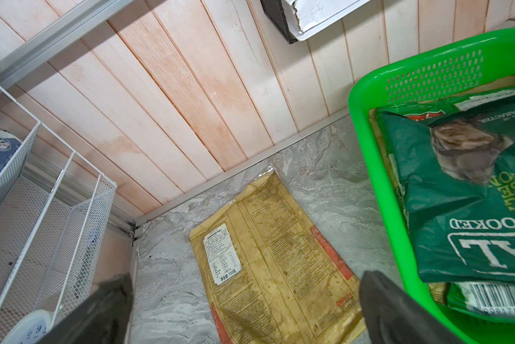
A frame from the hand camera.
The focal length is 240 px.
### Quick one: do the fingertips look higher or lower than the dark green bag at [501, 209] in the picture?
lower

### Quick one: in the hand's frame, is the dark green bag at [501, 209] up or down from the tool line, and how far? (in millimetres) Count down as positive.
79

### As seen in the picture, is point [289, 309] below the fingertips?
yes

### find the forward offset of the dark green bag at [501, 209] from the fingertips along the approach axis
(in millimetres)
127

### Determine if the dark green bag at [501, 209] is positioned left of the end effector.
no

